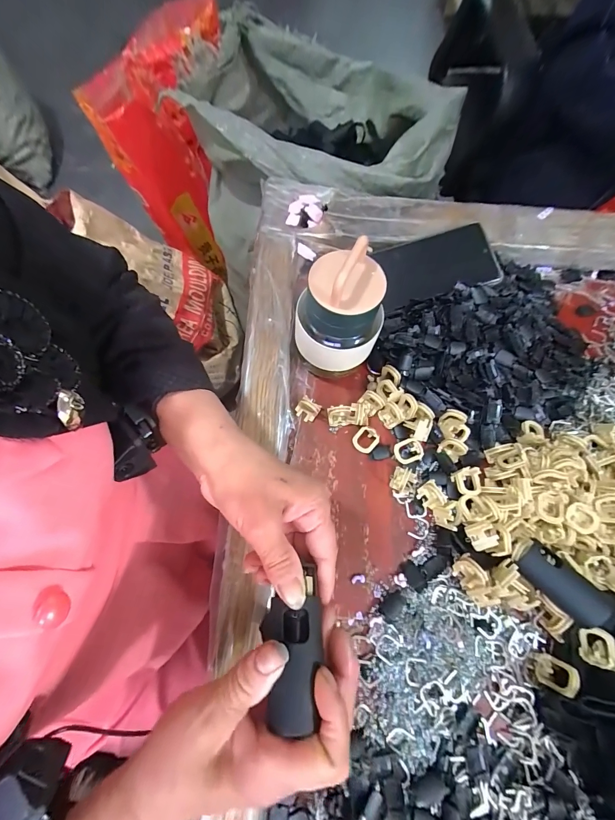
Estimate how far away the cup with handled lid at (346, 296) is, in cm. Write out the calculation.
Opposite edges: (361, 236), (347, 371)
Real span ~ 11.5 cm
Span in pixels = sqrt((361 - 347)**2 + (371 - 236)**2) = 136 px
Focal length ~ 330 px
Depth = focal length * real span / span in pixels = 330 * 11.5 / 136 = 27.9 cm
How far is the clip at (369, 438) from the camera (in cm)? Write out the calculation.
Opposite edges: (375, 429), (357, 450)
Real span ~ 2.7 cm
Span in pixels = sqrt((375 - 357)**2 + (450 - 429)**2) = 28 px
Depth = focal length * real span / span in pixels = 330 * 2.7 / 28 = 31.8 cm
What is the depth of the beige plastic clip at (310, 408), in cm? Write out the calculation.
Opposite edges: (298, 403), (316, 417)
Real span ~ 2.3 cm
Span in pixels = sqrt((316 - 298)**2 + (417 - 403)**2) = 23 px
Depth = focal length * real span / span in pixels = 330 * 2.3 / 23 = 33.0 cm
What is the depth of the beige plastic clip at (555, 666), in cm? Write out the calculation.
Opposite edges: (532, 662), (580, 687)
Real span ~ 4.2 cm
Span in pixels = sqrt((580 - 532)**2 + (687 - 662)**2) = 54 px
Depth = focal length * real span / span in pixels = 330 * 4.2 / 54 = 25.7 cm
